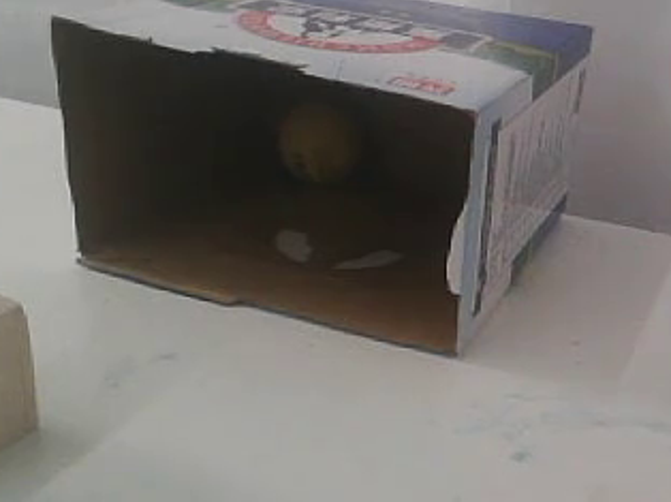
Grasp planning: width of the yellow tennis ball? 2.2 in.
